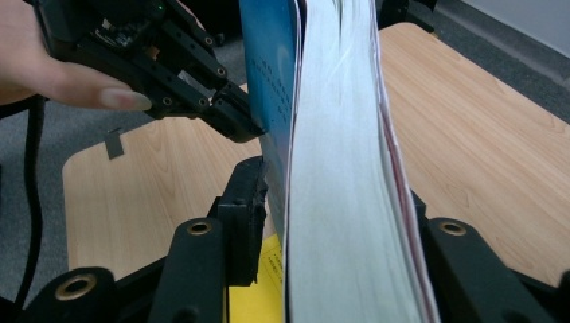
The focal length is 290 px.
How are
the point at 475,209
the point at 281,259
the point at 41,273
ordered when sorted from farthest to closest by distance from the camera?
1. the point at 41,273
2. the point at 475,209
3. the point at 281,259

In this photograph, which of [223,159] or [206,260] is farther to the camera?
[223,159]

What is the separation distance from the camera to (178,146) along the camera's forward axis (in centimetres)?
40.0

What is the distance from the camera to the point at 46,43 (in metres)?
0.145

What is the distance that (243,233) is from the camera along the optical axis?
81 mm

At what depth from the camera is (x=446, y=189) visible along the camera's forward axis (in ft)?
1.070

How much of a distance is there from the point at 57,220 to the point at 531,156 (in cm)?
136.2

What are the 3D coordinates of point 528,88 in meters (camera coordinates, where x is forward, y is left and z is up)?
(1.195, -1.011, 0.302)

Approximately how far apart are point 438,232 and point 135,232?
340 mm

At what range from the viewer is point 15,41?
0.138m

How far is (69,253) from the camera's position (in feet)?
1.062

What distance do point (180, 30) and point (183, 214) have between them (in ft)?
0.717

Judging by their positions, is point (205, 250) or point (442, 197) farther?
point (442, 197)

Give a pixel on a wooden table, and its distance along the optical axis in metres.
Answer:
(484, 135), 0.363 metres

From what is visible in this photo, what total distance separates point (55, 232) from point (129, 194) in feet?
3.114

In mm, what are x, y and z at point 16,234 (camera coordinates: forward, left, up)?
(1052, 969, -266)

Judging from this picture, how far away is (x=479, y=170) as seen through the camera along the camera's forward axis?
0.336 metres

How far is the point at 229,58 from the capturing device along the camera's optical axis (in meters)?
1.493

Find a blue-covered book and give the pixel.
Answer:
[336,167]
